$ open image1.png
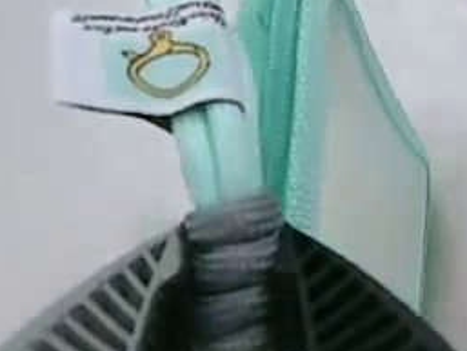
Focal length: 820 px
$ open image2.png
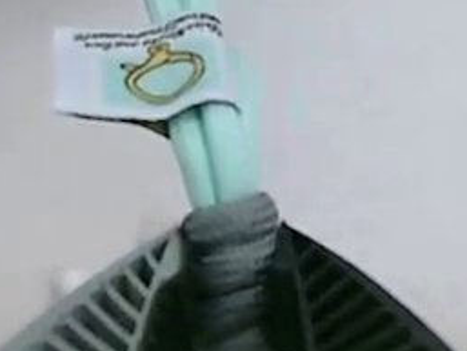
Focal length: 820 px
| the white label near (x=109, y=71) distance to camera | 13.9cm. |
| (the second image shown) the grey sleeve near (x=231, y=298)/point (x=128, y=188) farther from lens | Point (x=128, y=188). |
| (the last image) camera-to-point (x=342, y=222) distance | 32.8cm. |
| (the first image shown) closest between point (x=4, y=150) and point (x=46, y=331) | Point (x=46, y=331). |
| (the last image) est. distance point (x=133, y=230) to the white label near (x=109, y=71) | 20.0cm. |
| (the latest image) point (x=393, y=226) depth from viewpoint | 32.5cm. |
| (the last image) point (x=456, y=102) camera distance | 33.6cm. |
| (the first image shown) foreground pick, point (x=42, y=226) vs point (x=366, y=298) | Point (x=366, y=298). |
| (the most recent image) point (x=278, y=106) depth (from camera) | 34.2cm. |
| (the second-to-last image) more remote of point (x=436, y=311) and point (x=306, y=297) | Point (x=436, y=311). |
